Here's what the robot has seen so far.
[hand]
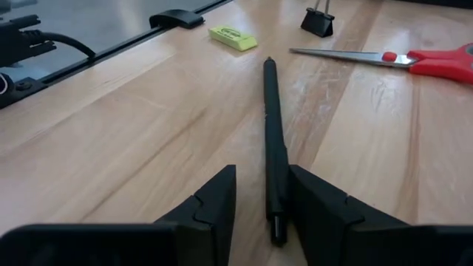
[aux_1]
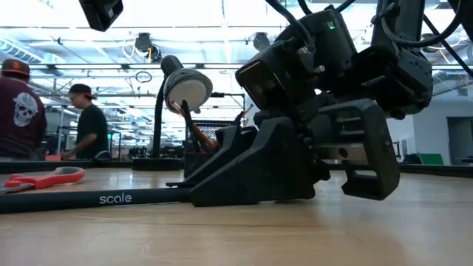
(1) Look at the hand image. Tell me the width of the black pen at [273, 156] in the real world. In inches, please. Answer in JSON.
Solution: {"result_in": 0.4}
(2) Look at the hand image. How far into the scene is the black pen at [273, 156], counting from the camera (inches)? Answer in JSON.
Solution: {"result_in": 4.5}
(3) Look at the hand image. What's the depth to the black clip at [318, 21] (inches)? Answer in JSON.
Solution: {"result_in": 9.3}
